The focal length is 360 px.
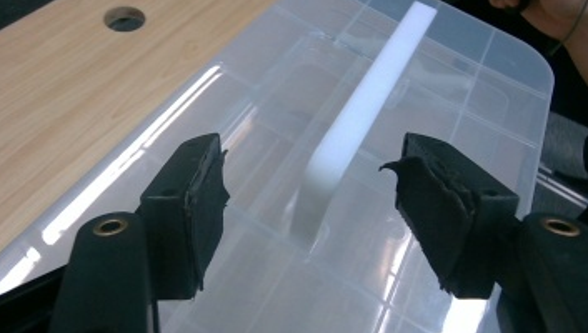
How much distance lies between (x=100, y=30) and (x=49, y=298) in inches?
17.71

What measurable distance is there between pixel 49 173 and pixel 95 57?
6.10 inches

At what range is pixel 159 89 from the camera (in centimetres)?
40.0

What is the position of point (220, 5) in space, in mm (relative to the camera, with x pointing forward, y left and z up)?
(494, 101, 221)

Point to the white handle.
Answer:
(365, 109)

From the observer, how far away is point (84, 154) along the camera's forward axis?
343 millimetres

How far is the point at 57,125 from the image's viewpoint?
13.90 inches

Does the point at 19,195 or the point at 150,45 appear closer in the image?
the point at 19,195

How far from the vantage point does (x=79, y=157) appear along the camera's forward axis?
1.116 feet

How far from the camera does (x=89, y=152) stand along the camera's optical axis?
1.131 ft

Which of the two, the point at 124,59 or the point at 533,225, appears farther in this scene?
the point at 124,59

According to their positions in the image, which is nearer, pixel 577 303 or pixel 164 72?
pixel 577 303

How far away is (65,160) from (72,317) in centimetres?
34.1

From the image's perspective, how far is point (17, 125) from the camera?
34.5 cm

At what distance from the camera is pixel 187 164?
92 mm

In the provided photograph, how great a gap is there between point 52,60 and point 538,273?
474 mm

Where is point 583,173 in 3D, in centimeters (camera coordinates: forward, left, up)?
(132.7, -105.1, -2.7)

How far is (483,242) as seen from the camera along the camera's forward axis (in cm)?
8.0
